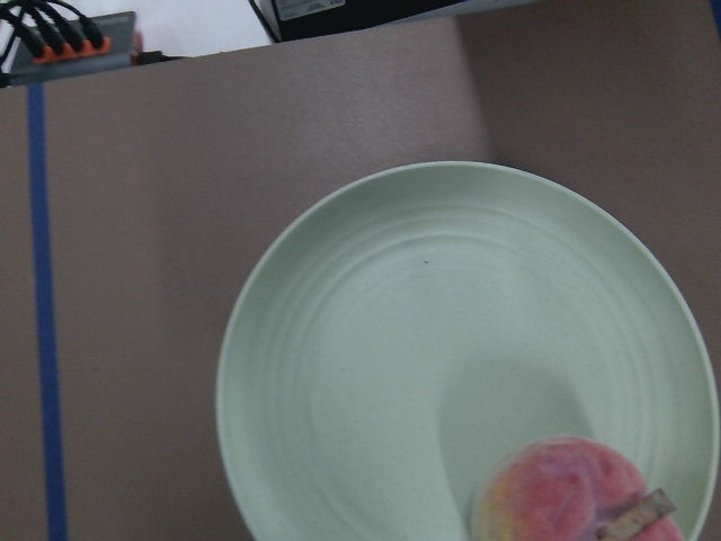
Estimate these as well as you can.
How far away does the surface at (65, 498) sit from the point where this was shot? Use inches. 10.3
What is the distance between the camera and the surface at (287, 26)? Use inches. 15.1
How far is the surface at (287, 26) away from the surface at (639, 333)? Use inches. 12.3
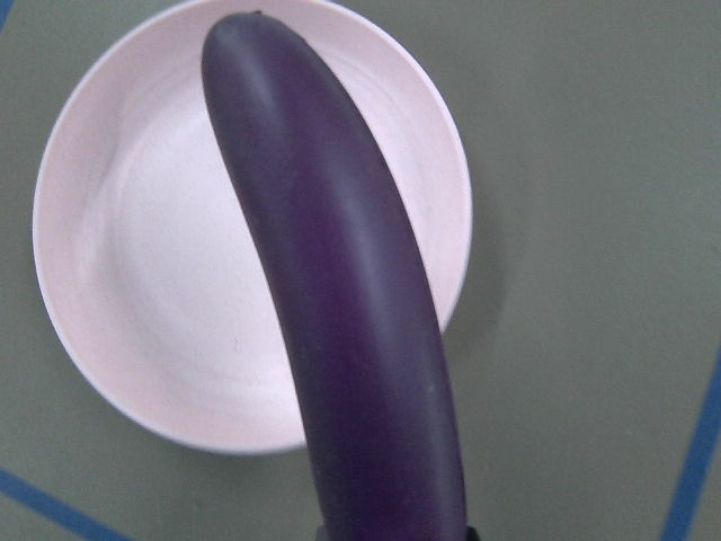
How far away does the surface at (254, 514) sit from the point where this was shot? Use inches. 9.7
What is the distance between the camera and the surface at (186, 233)? Use inches. 10.3
How far is the surface at (650, 272) away from the surface at (254, 514)? Use inches. 8.5
